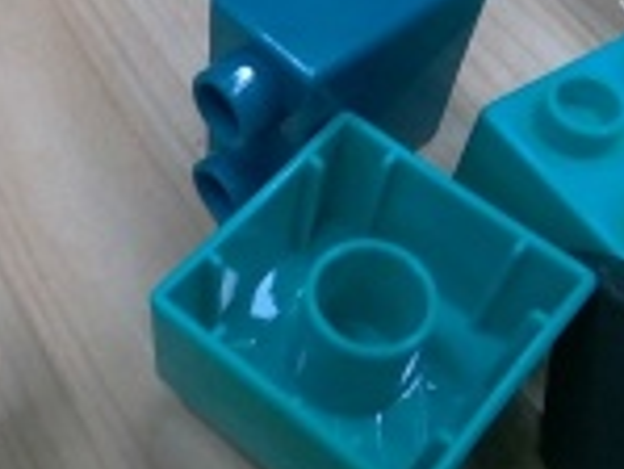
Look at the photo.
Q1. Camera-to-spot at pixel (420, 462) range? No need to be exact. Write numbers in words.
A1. Eight centimetres.

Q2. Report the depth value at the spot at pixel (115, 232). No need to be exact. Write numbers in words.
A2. Twelve centimetres.

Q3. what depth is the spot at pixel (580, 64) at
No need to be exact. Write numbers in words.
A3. Eleven centimetres.

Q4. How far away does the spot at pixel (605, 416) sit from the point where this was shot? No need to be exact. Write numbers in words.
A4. Eight centimetres.

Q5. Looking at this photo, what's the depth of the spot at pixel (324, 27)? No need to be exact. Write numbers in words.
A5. Ten centimetres.

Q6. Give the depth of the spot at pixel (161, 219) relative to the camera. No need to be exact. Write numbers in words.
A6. Twelve centimetres.

